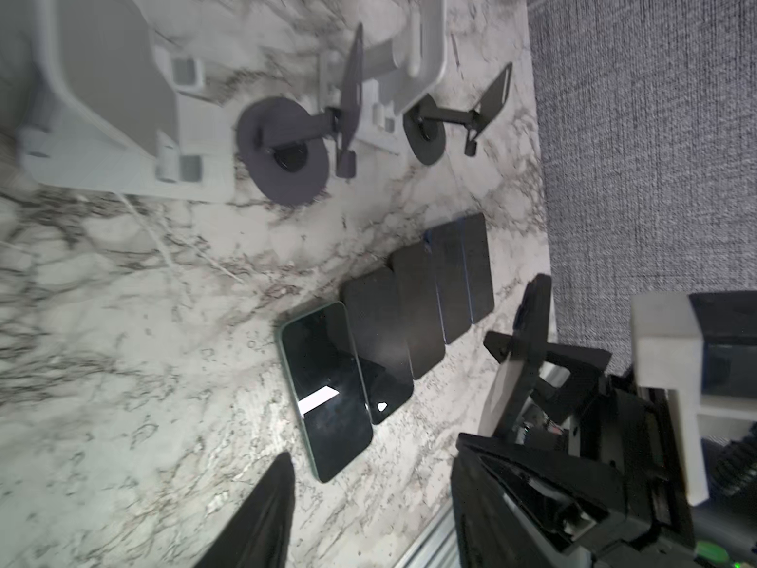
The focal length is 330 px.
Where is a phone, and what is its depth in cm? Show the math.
Position in the image: (314, 339)
Edges: (308, 312), (343, 467)
Size in pixels = sqrt((343 - 308)^2 + (467 - 312)^2) = 159 px
Real size ≈ 14.5 cm
Depth = focal length * real size / size in pixels = 330 * 14.5 / 159 = 30.1 cm
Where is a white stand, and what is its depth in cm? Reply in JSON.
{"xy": [405, 63], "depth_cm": 25.7}
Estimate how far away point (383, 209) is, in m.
0.362
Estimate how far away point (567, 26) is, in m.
0.653
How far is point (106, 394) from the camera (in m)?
0.198
